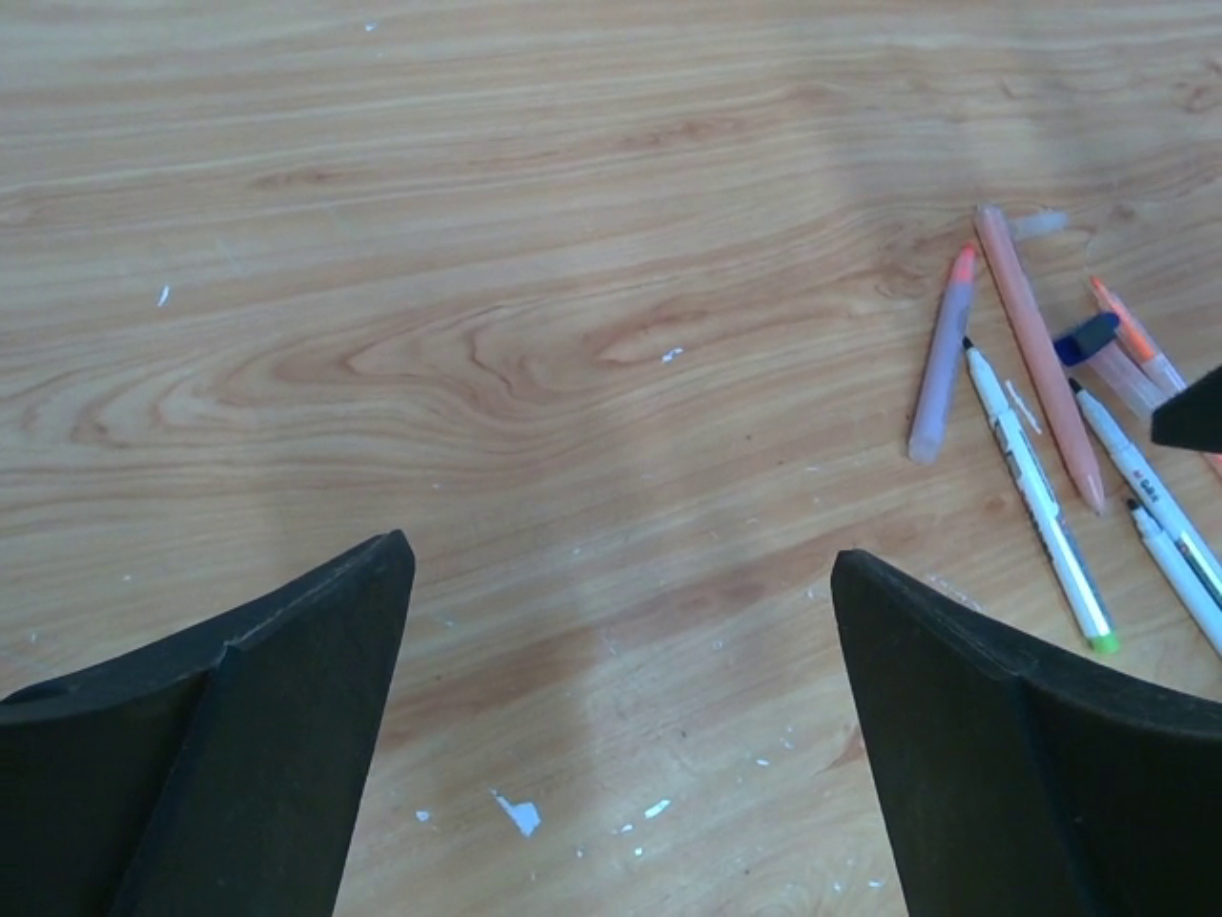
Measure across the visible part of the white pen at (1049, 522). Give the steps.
Real size ≈ 13.4 cm
Edges: (967, 338), (1107, 652)
Size in pixels = √((1107 − 967)² + (652 − 338)²) = 344 px
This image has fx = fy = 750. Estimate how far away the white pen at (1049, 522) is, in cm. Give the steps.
Depth = focal length × real size ÷ size in pixels = 750 × 13.4 ÷ 344 = 29.2 cm
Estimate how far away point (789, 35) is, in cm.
32.9
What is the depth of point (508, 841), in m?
0.215
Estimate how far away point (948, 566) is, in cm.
28.1
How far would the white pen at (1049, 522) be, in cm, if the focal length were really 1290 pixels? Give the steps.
Depth = focal length × real size ÷ size in pixels = 1290 × 13.4 ÷ 344 = 50.2 cm
